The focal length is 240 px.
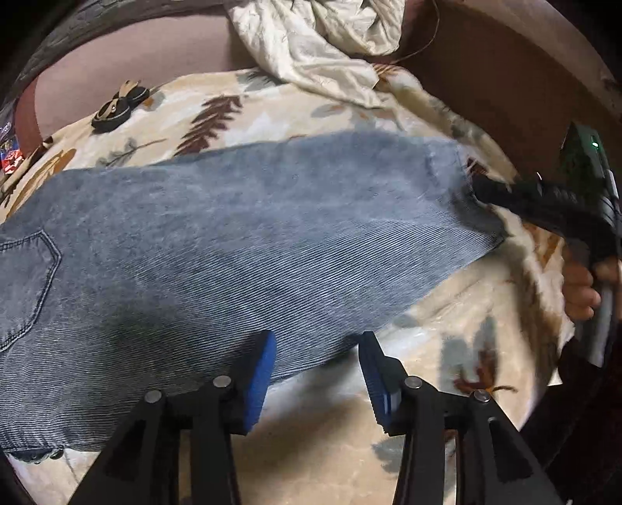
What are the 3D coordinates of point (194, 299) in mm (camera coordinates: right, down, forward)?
(-67, 15, 122)

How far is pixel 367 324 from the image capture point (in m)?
0.136

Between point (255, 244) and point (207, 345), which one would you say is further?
point (255, 244)

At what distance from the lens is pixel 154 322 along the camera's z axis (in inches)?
4.34

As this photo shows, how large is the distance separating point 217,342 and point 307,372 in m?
0.052

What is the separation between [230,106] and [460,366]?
0.362m

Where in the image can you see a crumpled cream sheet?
(323, 39)

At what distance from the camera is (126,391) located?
0.285 feet

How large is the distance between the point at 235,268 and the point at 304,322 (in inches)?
1.96

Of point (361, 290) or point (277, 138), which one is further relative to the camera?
point (277, 138)

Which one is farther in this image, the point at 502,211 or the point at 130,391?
the point at 502,211

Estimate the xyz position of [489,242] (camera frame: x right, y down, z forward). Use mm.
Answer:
(165, -29, 180)

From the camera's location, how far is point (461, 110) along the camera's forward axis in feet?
1.277

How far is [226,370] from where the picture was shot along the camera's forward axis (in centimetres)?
10.8

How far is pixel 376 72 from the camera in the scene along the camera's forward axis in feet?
1.047

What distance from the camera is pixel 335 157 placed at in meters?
0.191

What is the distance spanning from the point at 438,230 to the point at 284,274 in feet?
0.417

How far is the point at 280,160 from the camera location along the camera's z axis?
182mm
